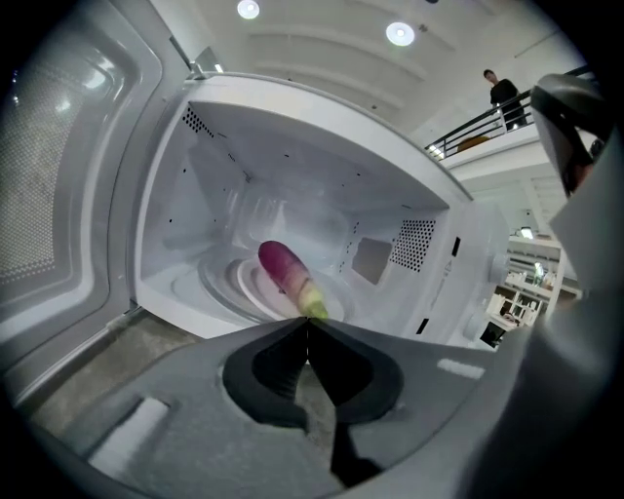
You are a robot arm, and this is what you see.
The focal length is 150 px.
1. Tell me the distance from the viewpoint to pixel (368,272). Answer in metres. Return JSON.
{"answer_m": 0.252}
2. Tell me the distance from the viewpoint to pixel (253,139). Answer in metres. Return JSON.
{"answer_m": 0.149}
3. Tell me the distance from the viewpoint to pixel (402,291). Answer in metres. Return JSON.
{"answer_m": 0.162}
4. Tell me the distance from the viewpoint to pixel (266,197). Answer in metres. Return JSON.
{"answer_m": 0.363}
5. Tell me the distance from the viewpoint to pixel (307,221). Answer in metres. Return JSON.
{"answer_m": 0.384}
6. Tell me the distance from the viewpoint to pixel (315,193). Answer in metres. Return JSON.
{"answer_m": 0.342}
